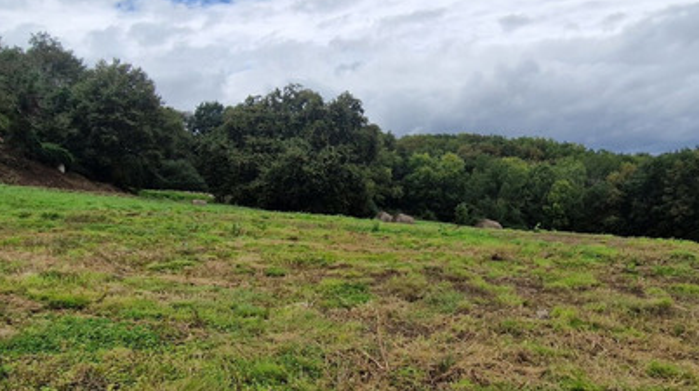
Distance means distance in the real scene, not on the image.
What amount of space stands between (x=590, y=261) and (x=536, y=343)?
7.57 metres

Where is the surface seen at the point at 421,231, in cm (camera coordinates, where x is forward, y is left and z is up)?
(1934, -287, -144)

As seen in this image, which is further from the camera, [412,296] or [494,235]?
[494,235]

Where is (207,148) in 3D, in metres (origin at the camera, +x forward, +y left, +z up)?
(38.36, 10.07, 3.33)

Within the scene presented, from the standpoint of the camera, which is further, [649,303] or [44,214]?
[44,214]

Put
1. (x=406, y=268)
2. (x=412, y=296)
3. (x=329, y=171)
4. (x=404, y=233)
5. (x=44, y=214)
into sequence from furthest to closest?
(x=329, y=171), (x=404, y=233), (x=44, y=214), (x=406, y=268), (x=412, y=296)

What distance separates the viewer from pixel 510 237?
64.3 feet

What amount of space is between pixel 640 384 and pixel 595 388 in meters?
0.52

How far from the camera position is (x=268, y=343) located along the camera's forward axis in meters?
5.89

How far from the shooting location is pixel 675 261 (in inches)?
496

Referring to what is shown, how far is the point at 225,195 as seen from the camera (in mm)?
38723

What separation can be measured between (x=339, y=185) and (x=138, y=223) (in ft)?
71.3

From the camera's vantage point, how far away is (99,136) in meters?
38.3

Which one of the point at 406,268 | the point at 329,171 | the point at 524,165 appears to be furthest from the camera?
the point at 524,165

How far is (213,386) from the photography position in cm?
462

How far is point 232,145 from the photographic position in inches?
1521

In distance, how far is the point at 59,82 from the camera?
4852cm

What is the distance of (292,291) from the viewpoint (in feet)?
28.1

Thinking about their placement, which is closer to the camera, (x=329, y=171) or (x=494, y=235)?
(x=494, y=235)

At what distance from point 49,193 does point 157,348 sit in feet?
69.3

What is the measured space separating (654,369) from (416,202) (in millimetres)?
62837

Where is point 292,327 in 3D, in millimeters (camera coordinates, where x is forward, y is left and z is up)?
(6549, 688, -1705)

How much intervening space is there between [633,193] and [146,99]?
50.4 meters
